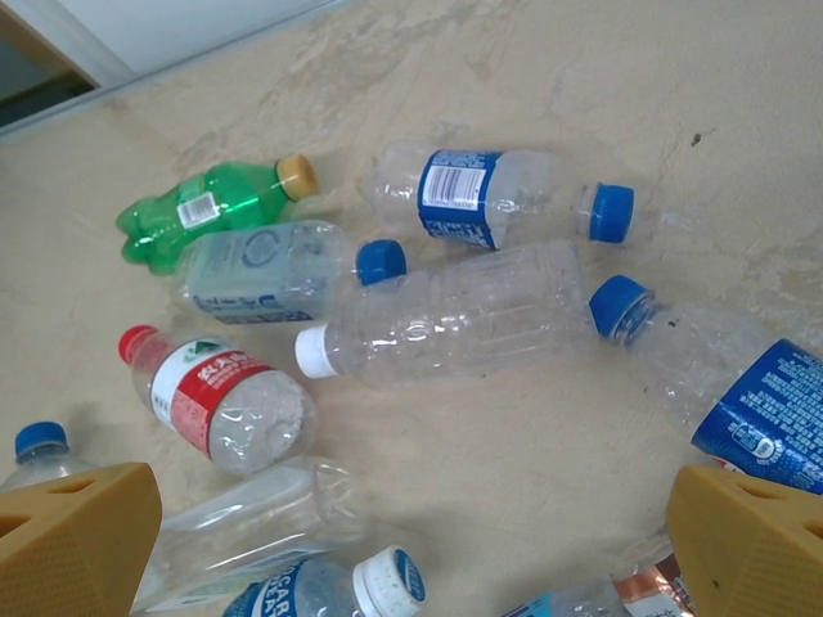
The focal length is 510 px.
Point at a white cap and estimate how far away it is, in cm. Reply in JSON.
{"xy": [390, 588], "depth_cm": 21.9}
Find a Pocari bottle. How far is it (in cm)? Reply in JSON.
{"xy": [741, 388], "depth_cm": 18.9}
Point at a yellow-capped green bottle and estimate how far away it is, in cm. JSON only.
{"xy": [235, 196], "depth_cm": 36.1}
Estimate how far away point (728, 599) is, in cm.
7.7
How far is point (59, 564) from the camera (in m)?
0.071
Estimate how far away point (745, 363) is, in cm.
19.2
